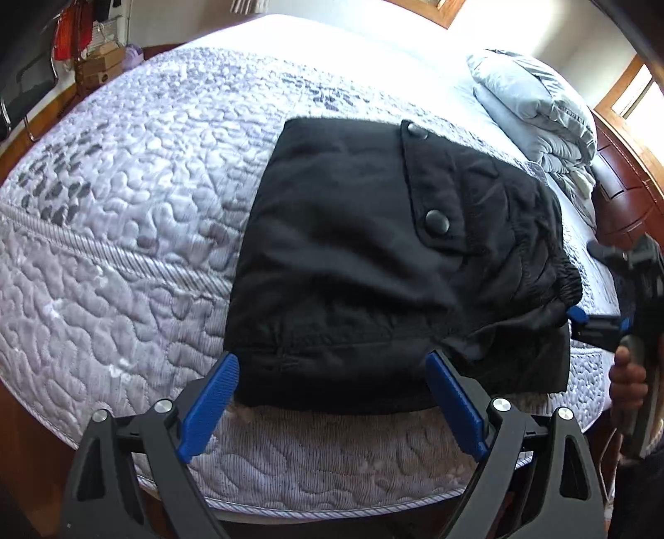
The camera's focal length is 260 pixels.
depth to pixel (x=284, y=120): 26.8cm.
pixel (x=435, y=108) range from camera: 57.6cm.
depth reading for pixel (x=257, y=446): 12.4cm.
pixel (x=197, y=410) depth estimate: 7.0cm.
farther item, pixel (x=269, y=80) vs pixel (x=255, y=428): Pixel (x=269, y=80).
pixel (x=129, y=162) distance to camera: 16.8cm.
